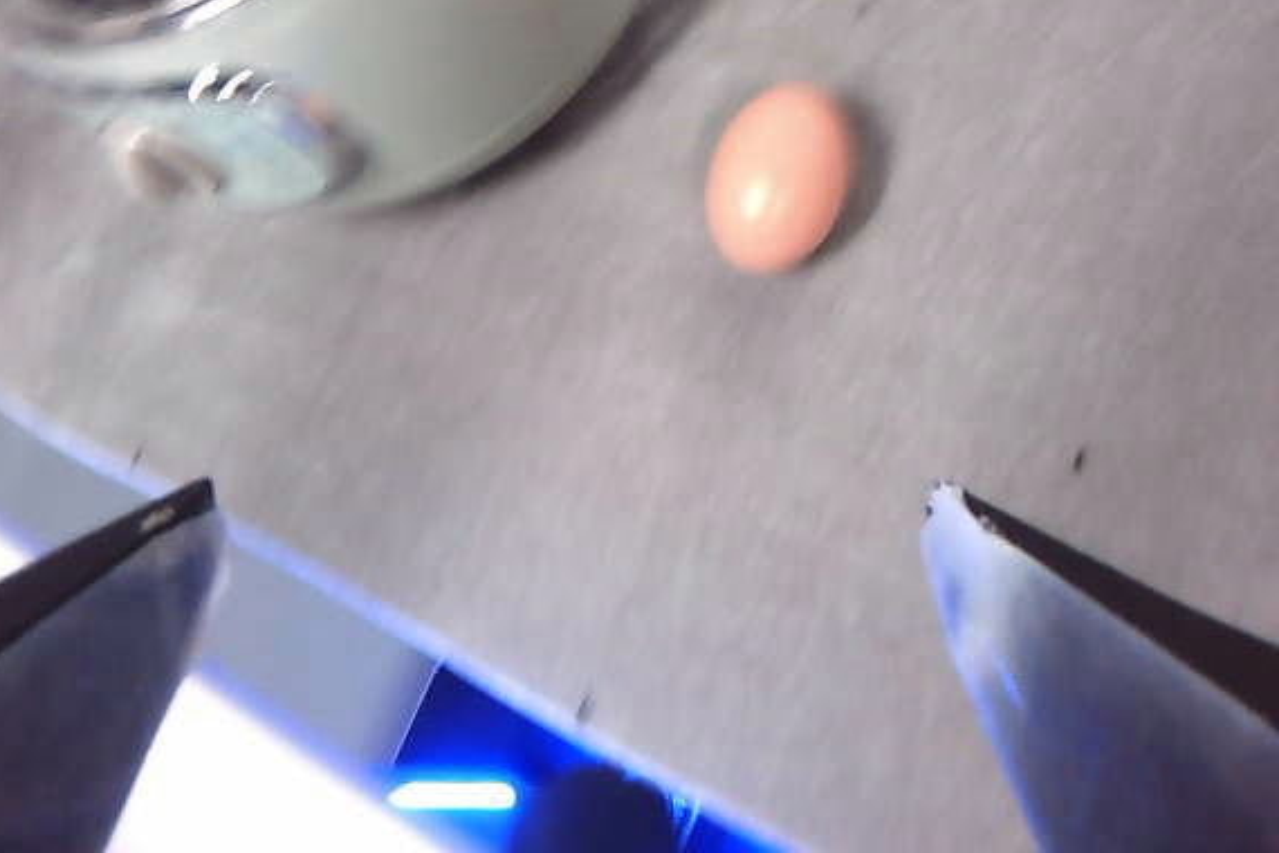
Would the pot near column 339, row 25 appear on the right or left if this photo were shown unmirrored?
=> left
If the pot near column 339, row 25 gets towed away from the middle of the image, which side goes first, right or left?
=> left
